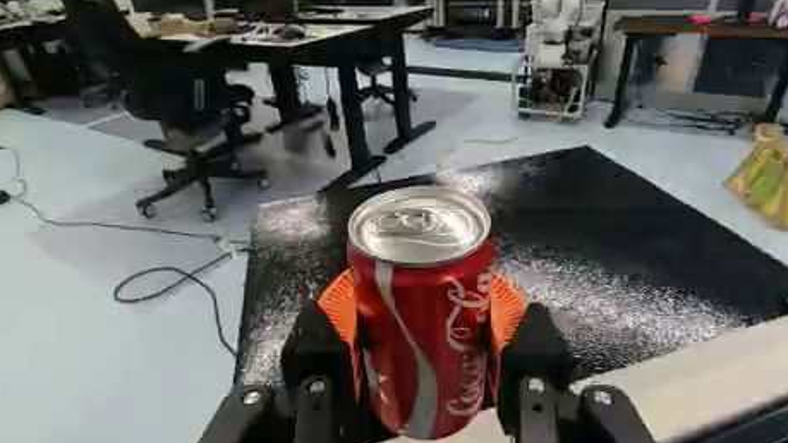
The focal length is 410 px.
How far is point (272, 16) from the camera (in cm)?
199.0
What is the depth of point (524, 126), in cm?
292.3
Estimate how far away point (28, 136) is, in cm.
319.7
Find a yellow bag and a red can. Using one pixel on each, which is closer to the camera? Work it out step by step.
Yellow bag: at (783, 179), depth ≈ 176.3 cm
Red can: at (392, 225), depth ≈ 16.2 cm
Comparison: 16.2 < 176.3
Closer: red can
